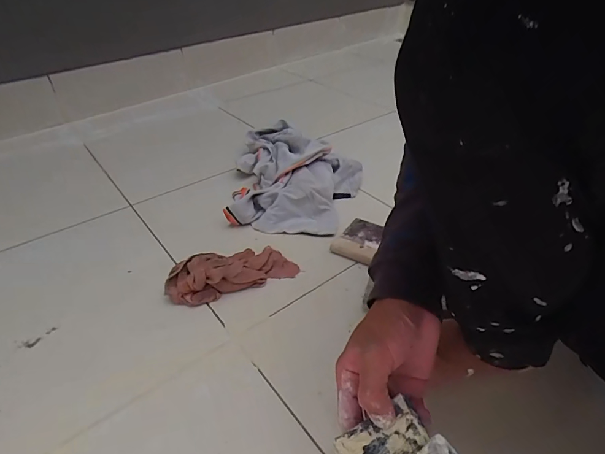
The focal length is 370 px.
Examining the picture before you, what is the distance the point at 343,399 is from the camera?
12.57 inches

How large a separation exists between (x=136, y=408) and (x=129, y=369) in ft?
0.182

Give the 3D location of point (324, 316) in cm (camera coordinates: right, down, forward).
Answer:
(3.2, 12.9, 53.2)

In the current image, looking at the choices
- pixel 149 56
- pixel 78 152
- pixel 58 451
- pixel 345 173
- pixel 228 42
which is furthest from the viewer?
pixel 228 42

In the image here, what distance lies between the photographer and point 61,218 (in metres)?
0.869

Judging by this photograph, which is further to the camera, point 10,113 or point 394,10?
point 394,10

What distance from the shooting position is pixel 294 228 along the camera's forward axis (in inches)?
26.53

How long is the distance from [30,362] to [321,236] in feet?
1.483

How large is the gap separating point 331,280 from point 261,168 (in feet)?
1.002

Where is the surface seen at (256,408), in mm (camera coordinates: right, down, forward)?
(-52, 208, 425)

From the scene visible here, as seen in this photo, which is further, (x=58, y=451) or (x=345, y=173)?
(x=345, y=173)

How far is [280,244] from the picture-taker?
0.655 m

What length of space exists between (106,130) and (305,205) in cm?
70.8

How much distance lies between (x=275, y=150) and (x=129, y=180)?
22.36 inches

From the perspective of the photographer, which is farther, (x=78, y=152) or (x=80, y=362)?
(x=78, y=152)

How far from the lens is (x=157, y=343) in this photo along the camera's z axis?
0.490 metres

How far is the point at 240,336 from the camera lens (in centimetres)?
49.9

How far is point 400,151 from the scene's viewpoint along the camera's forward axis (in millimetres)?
1219

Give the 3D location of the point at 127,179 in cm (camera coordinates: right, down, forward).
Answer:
(-52.7, -14.4, 112.0)

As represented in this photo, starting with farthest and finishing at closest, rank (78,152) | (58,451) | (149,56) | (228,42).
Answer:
(228,42) → (149,56) → (78,152) → (58,451)

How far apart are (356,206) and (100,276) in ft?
1.566

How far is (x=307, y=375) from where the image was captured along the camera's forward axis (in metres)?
0.457

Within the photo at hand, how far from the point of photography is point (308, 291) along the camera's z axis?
0.568 metres
